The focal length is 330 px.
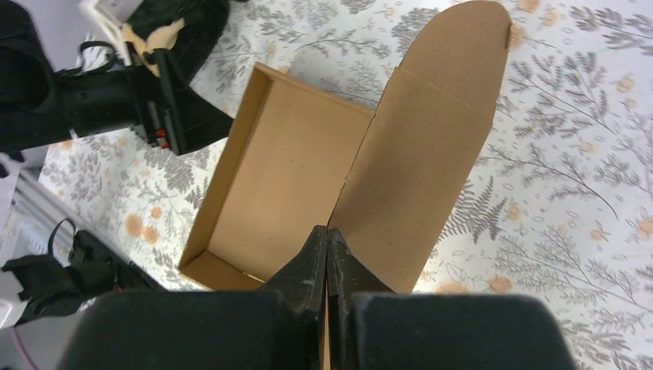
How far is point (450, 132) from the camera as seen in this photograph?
15.0cm

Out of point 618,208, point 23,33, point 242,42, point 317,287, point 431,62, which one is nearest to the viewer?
point 317,287

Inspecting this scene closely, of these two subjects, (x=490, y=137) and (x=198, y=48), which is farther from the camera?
(x=198, y=48)

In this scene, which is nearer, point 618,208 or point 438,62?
point 438,62

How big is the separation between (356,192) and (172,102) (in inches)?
9.63

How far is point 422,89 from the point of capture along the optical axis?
0.144 m

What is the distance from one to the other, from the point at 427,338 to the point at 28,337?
2.945 feet

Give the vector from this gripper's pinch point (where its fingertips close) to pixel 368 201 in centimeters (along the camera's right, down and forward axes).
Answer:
(1.8, -1.3, 0.2)

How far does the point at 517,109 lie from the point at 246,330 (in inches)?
15.83

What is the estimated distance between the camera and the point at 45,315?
17.57 inches

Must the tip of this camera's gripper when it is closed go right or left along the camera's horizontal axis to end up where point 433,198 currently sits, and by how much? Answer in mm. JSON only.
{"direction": "right", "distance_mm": 49}

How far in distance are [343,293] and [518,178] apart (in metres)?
0.353

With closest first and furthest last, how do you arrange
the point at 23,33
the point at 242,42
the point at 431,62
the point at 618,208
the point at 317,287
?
the point at 317,287, the point at 431,62, the point at 23,33, the point at 618,208, the point at 242,42

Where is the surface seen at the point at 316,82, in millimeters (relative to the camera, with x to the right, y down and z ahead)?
(-18, -139, 437)

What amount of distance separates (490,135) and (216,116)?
0.994 feet

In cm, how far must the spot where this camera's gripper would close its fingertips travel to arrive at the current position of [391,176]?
3.7

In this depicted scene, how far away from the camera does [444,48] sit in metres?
0.143

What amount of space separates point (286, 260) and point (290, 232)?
0.124 feet

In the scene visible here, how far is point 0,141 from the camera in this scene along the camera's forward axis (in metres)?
0.271

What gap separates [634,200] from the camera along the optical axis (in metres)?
0.325

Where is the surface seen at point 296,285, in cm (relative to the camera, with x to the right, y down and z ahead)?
(-0.8, 2.3, 7.8)

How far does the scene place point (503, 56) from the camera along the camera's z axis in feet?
0.481

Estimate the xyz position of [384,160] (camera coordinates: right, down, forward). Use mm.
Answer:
(24, -12, 148)

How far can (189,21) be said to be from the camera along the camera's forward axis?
1.568 ft

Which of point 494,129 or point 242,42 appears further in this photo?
point 242,42

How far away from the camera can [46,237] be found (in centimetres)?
63.0

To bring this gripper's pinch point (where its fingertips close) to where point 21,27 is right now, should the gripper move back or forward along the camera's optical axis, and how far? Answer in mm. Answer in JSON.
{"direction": "forward", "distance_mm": 87}
